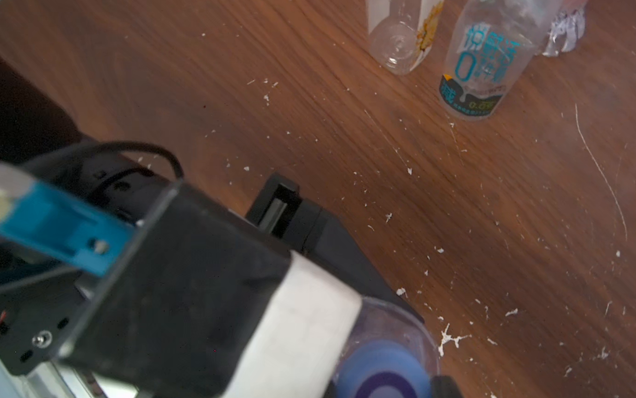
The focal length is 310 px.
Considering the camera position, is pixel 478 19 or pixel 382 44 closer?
pixel 478 19

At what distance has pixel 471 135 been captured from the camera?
0.312 metres

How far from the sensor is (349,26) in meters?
0.364

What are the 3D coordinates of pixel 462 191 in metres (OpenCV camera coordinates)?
(0.148, -0.007, 0.297)

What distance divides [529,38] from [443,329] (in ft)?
0.765

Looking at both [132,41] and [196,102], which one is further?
[132,41]

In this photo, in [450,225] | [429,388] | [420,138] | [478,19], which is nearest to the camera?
[429,388]

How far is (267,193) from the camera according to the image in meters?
0.155

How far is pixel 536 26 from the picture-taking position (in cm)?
20.7

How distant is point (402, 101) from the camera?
13.07 inches

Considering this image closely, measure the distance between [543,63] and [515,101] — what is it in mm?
60

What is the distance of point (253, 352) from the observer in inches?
2.17

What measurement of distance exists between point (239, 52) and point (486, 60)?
0.259 m

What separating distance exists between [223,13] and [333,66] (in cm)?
14.0

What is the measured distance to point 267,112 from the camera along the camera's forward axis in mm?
346

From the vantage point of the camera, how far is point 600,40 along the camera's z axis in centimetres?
32.4

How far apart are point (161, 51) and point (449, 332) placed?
0.406 meters

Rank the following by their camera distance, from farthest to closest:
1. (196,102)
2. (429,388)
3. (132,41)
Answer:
1. (132,41)
2. (196,102)
3. (429,388)

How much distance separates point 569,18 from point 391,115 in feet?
0.682

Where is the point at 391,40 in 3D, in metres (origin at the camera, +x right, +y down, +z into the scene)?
(0.076, -0.149, 0.315)

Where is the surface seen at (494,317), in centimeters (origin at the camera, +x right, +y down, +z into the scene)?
(16.4, 10.3, 26.1)

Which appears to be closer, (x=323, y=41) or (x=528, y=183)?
(x=528, y=183)

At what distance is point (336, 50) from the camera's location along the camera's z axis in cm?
35.7
